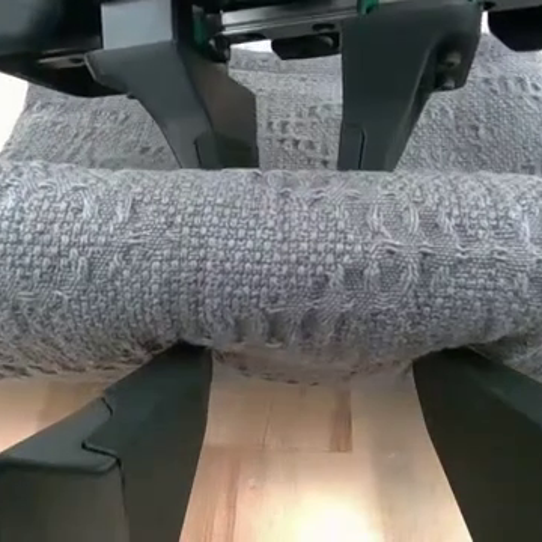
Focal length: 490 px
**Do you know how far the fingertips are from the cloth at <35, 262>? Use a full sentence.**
Measured from the fingertips, the cloth at <35, 262> is 0.061 m away.

